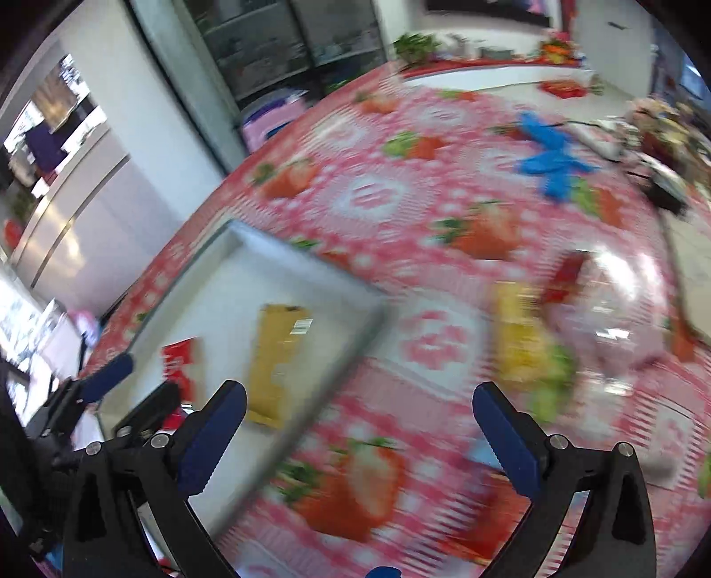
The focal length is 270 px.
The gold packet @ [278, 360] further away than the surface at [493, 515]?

Yep

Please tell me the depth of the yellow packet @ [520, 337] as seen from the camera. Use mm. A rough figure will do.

159

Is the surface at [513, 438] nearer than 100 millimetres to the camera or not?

Yep

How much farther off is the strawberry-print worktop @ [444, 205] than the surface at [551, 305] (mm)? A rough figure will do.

83

